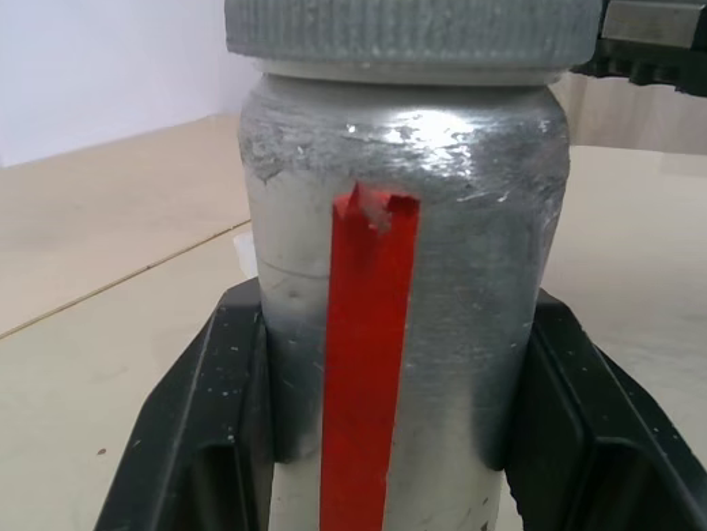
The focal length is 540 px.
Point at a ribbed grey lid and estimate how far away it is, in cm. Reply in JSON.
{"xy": [464, 18], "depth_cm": 5.5}
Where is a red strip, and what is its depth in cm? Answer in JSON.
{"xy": [375, 353], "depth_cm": 6.2}
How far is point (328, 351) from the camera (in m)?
0.063
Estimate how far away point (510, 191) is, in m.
0.060
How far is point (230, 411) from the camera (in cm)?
6.0
